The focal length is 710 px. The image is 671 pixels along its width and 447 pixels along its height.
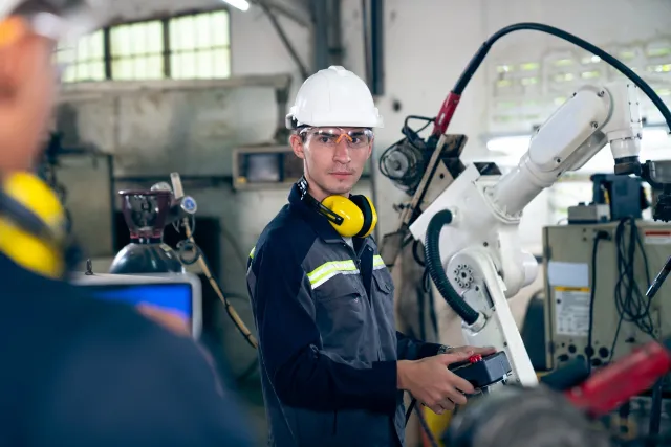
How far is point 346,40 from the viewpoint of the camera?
16.6ft

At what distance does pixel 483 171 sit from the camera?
2.25 meters

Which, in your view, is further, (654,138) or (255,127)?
(255,127)

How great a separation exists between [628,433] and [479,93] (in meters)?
3.92

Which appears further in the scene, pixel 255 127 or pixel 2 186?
pixel 255 127

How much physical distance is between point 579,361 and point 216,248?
15.3 ft

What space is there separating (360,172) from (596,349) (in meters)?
1.87

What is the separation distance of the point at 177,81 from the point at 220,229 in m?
1.21

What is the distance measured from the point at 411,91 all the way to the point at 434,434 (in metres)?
2.49

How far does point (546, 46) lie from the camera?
4324 mm

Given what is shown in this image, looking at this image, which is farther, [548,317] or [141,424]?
[548,317]

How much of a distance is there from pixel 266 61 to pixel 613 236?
302 centimetres

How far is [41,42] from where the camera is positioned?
546 millimetres

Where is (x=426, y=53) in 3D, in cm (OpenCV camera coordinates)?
(62, -115, 479)

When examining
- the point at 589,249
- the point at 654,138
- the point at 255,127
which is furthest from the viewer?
the point at 255,127

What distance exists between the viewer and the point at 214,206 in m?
5.34

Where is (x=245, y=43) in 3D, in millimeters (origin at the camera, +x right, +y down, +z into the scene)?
(-677, -1361, 5324)

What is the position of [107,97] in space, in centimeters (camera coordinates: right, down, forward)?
(-181, -100, 560)

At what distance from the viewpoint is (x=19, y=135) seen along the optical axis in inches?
20.9

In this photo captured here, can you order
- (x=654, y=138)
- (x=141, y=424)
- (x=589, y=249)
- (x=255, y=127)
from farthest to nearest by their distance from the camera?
(x=255, y=127) > (x=654, y=138) > (x=589, y=249) > (x=141, y=424)

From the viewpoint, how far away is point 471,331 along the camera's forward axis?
2.09 m

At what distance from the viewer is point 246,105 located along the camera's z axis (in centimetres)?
529

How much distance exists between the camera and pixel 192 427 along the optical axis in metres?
0.52
